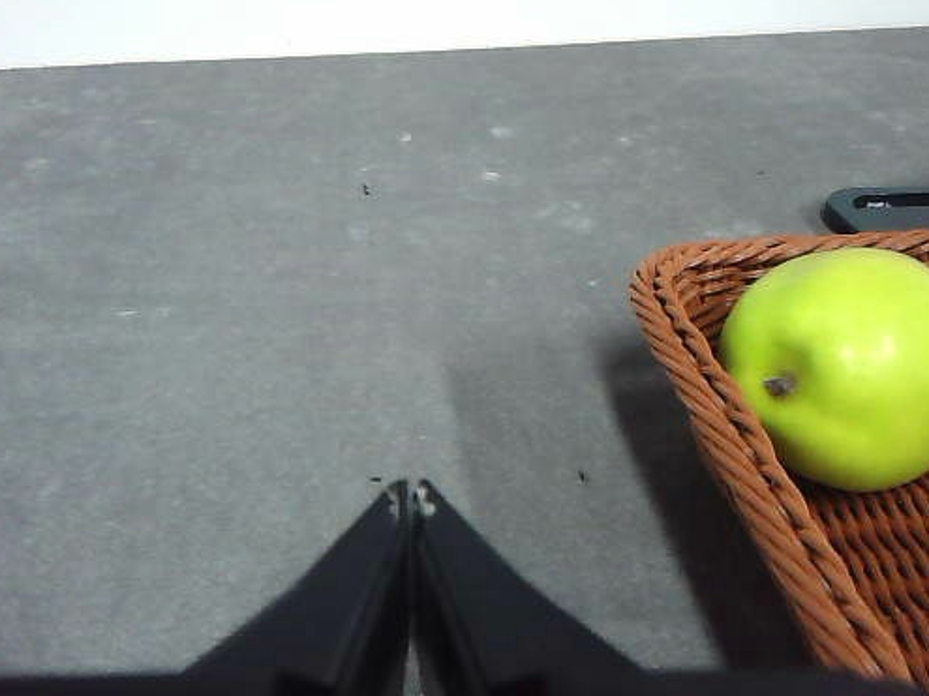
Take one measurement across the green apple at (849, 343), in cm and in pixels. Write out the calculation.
Physical span: about 7.1 cm
Endpoints: (797, 258), (926, 469)
Span in the image = sqrt((926 - 797)^2 + (469 - 258)^2) = 247 px
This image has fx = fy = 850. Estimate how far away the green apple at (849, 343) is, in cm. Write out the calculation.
Distance = focal length * physical span / span in the image = 850 * 7.1 / 247 = 24.4 cm
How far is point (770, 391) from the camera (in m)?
0.25
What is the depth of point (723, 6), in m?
0.74
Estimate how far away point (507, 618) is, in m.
0.09
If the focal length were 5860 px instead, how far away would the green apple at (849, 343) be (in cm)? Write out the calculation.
Distance = focal length * physical span / span in the image = 5860 * 7.1 / 247 = 168.4 cm
